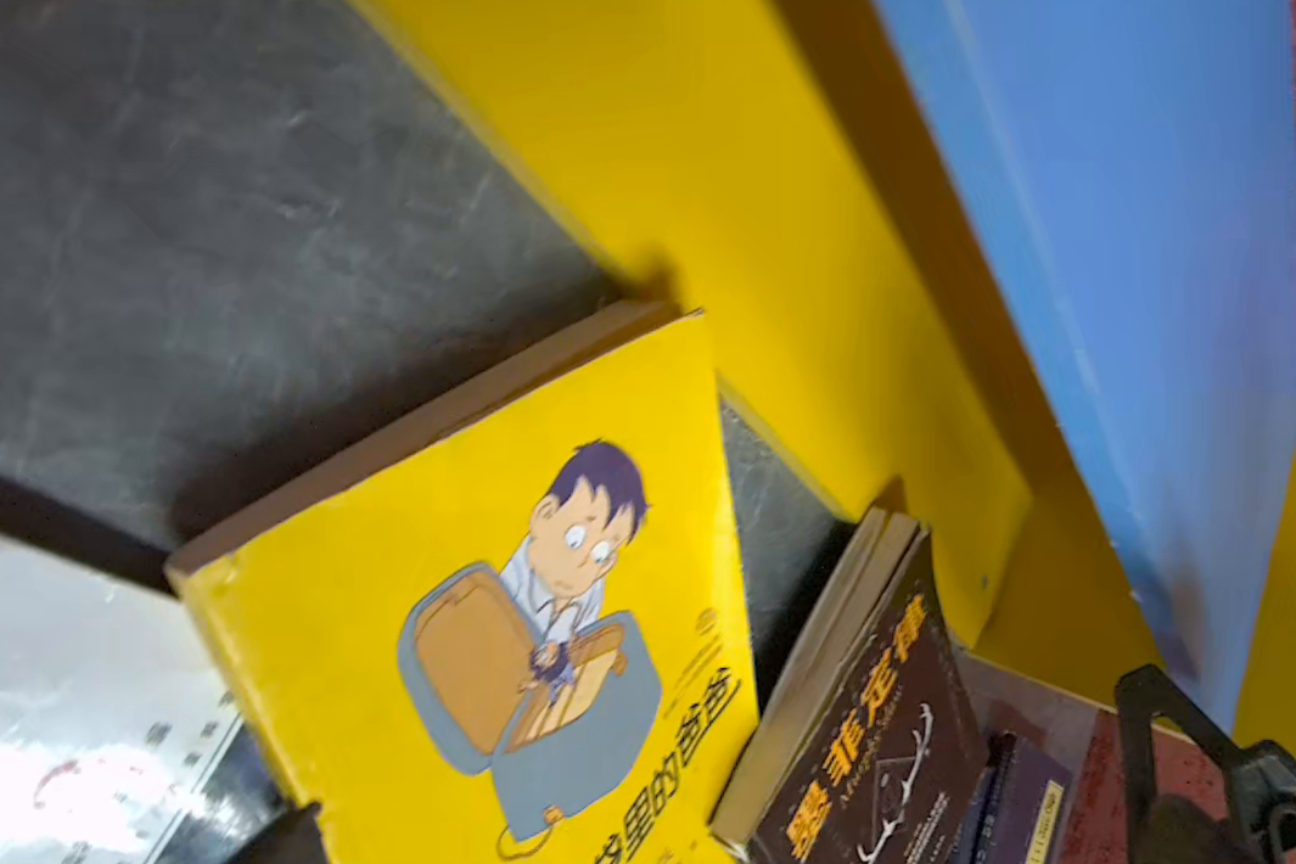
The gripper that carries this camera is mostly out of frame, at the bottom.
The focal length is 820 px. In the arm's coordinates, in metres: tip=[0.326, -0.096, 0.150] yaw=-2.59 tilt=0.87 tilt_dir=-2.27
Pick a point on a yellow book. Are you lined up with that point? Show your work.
Yellow book: pixel (484, 665)
Where the gripper would land if lowered vertically: (283, 546)
Error right in the image ≈ 0.046 m
Error up in the image ≈ -0.047 m
Image right, in the arm's axes = (cos(yaw), sin(yaw)) = (cos(-2.59), sin(-2.59)) = (-0.852, -0.524)
Image up, in the arm's axes = (-sin(yaw), cos(yaw)) = (0.524, -0.852)
Move = error right × image right + error up × image up = 0.046 × (-0.852, -0.524) + (-0.047) × (0.524, -0.852) = (-0.064, 0.016) m
New position = tip + move = (0.326, -0.096) + (-0.064, 0.016) = (0.262, -0.080) m
Length of the move = √((-0.064)² + 0.016²) = 0.066 m
Lined up (within 0.02 m)? 0.066 ≥ 0.02, so no
